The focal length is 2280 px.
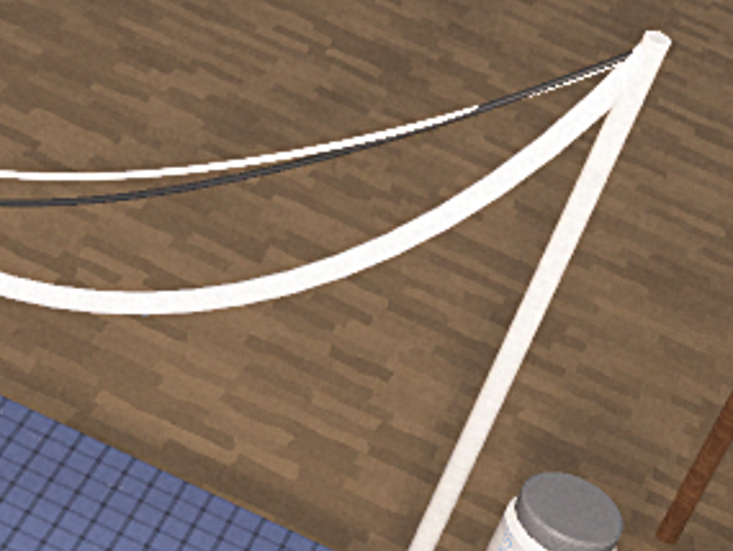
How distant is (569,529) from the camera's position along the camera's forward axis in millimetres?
1305

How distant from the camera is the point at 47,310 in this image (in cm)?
280.0

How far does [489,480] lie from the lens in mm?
2821

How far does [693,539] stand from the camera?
2862mm

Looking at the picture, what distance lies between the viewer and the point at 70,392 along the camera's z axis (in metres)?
2.69
